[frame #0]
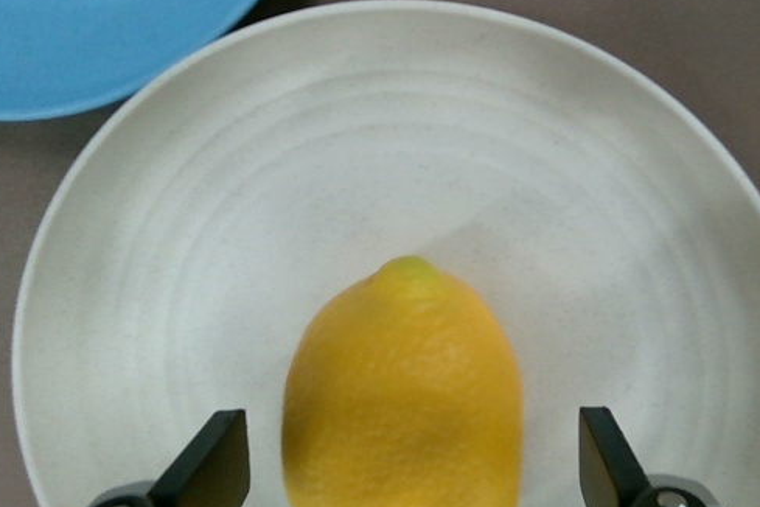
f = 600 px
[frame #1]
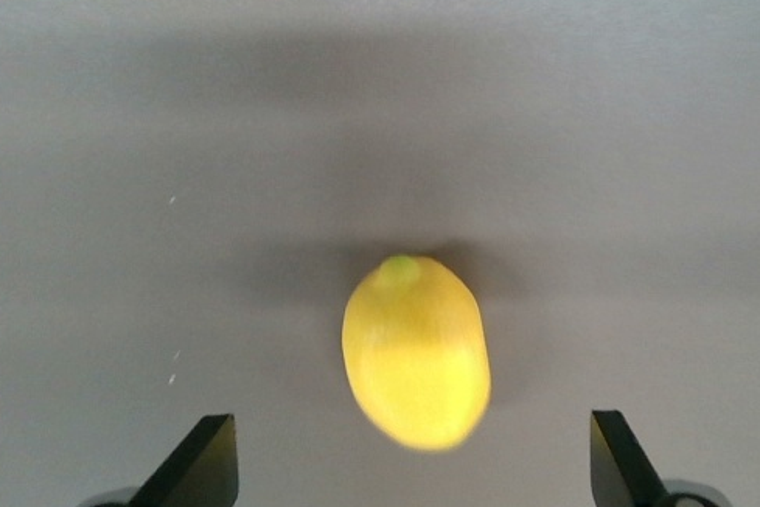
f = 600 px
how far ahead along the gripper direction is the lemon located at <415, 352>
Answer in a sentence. The forward offset of the lemon located at <415, 352> from the gripper's fingertips along the tool axis is 7.5 cm.
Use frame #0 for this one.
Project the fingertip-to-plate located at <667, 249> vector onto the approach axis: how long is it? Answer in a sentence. Along where the gripper points, the separation between its tips and the plate located at <667, 249> is 0.7 cm.
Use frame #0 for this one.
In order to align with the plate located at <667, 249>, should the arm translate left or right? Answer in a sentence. To reach the plate located at <667, 249>, the hand has to go right.
